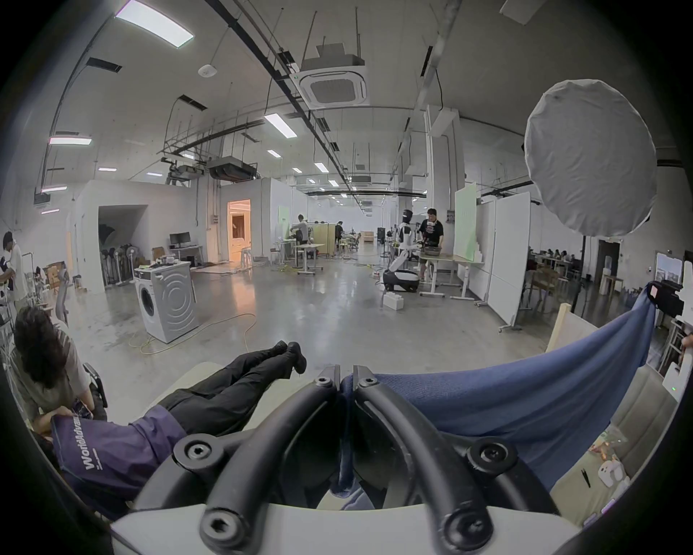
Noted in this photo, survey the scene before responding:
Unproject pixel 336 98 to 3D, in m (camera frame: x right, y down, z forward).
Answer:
(-0.161, -2.746, 2.354)

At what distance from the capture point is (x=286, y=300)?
3.429 m

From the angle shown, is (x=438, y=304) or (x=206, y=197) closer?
(x=438, y=304)

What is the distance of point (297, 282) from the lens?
4.553 meters

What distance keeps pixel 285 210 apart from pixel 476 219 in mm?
6114

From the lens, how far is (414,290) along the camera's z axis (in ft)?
12.465

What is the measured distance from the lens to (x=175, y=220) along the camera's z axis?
504.8cm

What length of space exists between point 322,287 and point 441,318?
94.27 inches

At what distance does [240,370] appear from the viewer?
837 mm

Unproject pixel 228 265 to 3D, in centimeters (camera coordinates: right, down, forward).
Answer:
(-398.1, -44.8, 618.6)

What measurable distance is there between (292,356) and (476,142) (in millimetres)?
7363

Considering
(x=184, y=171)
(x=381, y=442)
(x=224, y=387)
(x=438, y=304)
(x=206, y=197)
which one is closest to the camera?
(x=381, y=442)

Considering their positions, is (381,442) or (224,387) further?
(224,387)

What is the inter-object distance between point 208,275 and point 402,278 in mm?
5105

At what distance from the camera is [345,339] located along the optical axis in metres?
2.221

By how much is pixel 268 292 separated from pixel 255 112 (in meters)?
4.489

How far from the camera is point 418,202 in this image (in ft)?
20.899

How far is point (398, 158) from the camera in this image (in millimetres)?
6224

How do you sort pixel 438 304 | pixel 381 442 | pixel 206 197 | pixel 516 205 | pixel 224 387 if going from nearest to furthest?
pixel 381 442 < pixel 224 387 < pixel 516 205 < pixel 438 304 < pixel 206 197

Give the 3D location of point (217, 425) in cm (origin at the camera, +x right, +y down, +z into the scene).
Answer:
(-44.4, 50.7, 49.6)

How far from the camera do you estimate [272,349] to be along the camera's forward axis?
1155 millimetres

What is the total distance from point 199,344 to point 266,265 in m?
4.645

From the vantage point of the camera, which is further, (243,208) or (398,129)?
(243,208)
